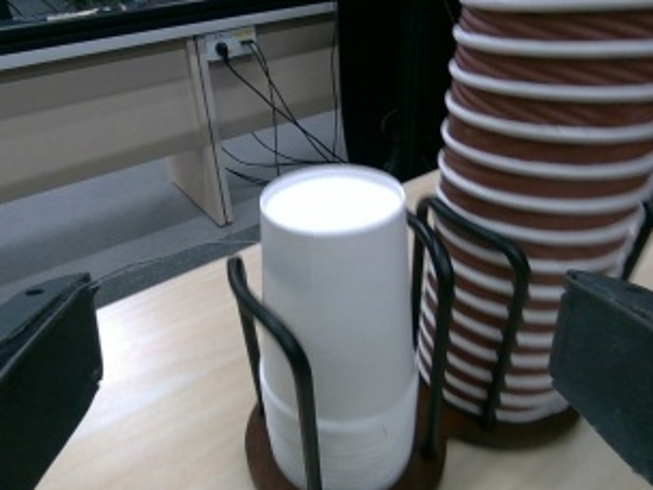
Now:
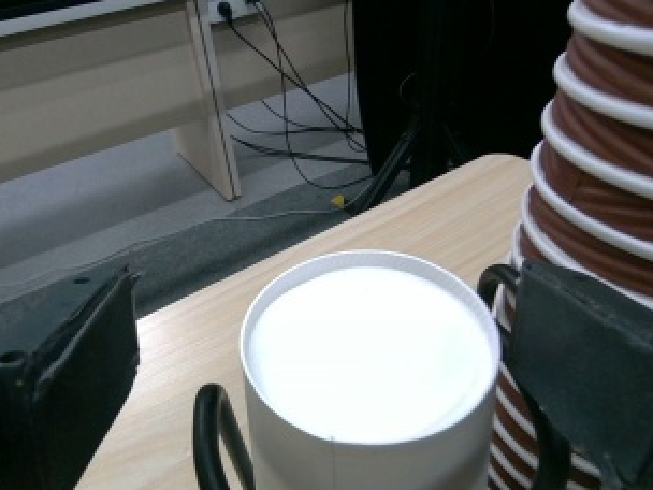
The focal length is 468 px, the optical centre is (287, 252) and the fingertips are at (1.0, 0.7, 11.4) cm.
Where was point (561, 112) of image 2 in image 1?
[454, 92]
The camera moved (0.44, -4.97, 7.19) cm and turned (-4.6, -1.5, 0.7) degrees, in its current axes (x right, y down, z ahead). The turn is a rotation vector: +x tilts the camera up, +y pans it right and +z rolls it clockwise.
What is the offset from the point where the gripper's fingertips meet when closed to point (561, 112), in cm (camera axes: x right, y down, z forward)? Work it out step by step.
In image 1: (454, 92)
Lens distortion: small
Without the rotation = (454, 92) rotated by (4.6, 1.5, -0.7) degrees = (471, 45)
Parallax in x = 471 - 561 = -90 px
Pixels from centre = 471 - 287 = 184 px
Depth = (focal length * move right - pixels from centre * move ahead) / parallax = (468 * 0.44 - 184 * 7.19) / (-90) = (205.92 - 1322.96) / (-90) = -1117.04 / (-90) = 12.4 cm
Right of the camera = (x - centre x) * depth / focal length = (561 - 287) * 12.4 / 468 = 7.3 cm
Down from the camera = (y - centre y) * depth / focal length = (112 - 252) * 12.4 / 468 = -3.7 cm
Offset = (right, down, depth) - fingertips = (7.3, -3.7, 12.4) - (1.0, 0.7, 11.4) = (6.3, -4.4, 1.0) cm
Between the fingers? no
